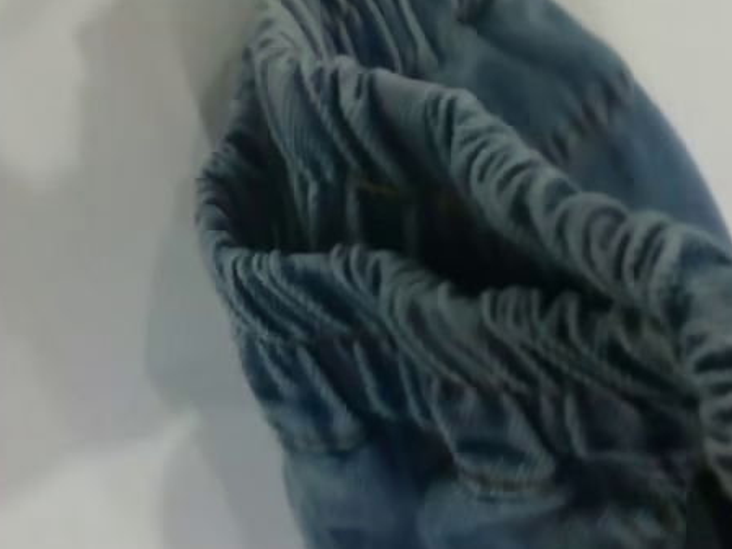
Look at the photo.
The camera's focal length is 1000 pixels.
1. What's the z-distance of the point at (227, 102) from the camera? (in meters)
~0.232 meters
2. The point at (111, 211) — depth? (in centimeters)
~22.0 centimeters
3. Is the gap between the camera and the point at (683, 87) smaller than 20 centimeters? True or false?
false
